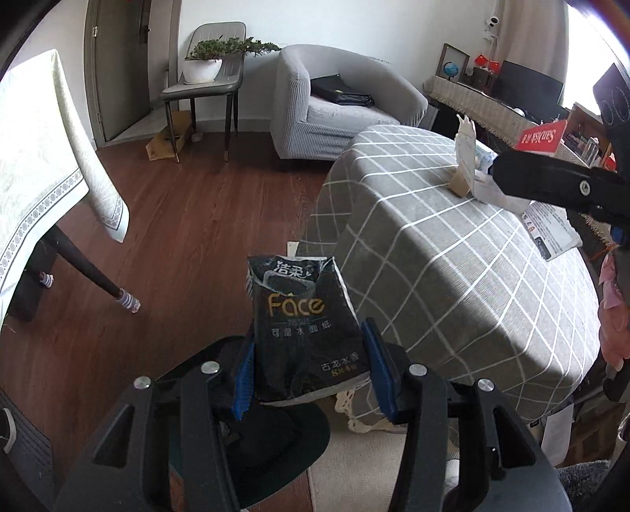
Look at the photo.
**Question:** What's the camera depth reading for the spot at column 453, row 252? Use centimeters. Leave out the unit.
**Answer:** 15.8

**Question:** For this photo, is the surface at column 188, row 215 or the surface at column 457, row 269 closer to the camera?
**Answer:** surface at column 457, row 269

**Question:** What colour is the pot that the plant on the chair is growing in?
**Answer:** The plant pot is white.

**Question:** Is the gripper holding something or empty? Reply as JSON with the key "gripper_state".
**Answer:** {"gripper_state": "holding something"}

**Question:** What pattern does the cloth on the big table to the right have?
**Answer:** It has a grid of white lines on a grey background.

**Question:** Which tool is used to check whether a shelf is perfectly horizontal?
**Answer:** A spirit level

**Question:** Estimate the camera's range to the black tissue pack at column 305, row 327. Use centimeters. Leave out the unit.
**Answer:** 10.2

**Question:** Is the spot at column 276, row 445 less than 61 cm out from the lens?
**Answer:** yes

